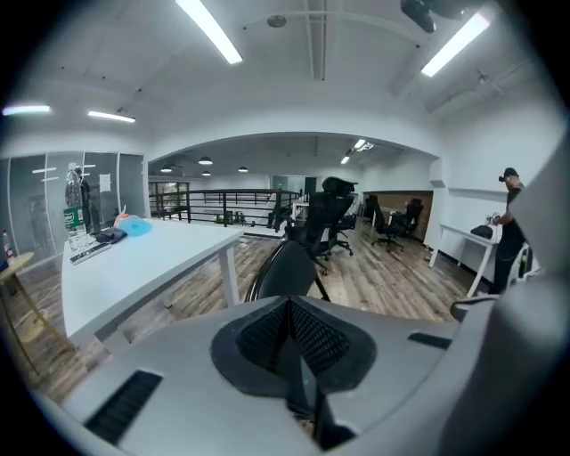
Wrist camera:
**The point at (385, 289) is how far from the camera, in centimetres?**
127.3 centimetres.

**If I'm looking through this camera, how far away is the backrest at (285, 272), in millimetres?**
309 millimetres.

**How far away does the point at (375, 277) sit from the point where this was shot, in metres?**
1.521 metres.

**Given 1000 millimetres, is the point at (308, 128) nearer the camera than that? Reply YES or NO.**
NO.

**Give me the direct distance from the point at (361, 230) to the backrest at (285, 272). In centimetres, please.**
438.4 centimetres.

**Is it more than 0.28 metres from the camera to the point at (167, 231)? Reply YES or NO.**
YES.

